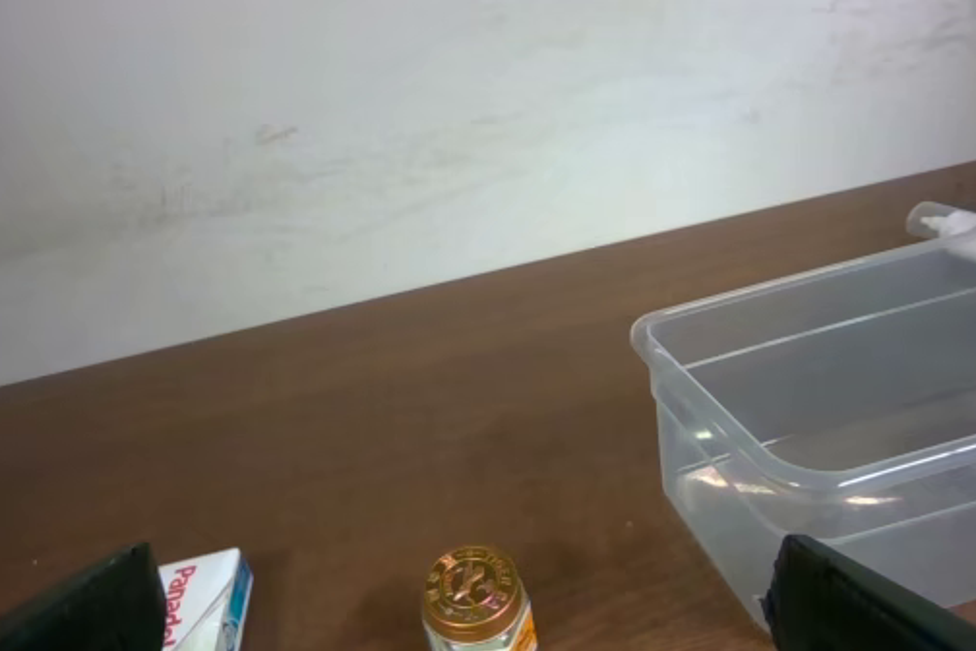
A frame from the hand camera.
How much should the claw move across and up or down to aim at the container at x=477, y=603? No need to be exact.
right: 0.00 metres; down: 0.12 metres
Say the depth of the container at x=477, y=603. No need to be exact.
0.24 metres
